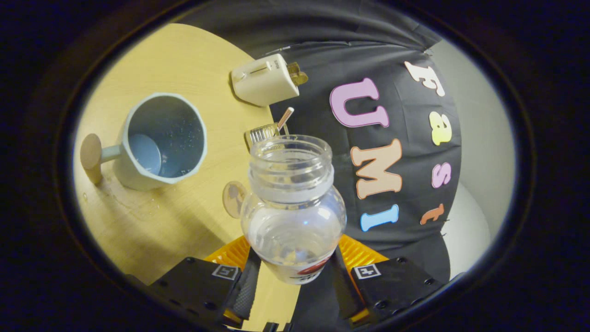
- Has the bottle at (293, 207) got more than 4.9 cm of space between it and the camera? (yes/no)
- yes
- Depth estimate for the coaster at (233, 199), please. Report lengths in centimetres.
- roughly 28 cm
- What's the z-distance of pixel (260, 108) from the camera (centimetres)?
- roughly 52 cm
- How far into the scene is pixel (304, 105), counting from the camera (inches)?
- roughly 29 in
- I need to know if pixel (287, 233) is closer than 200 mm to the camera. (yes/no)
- yes
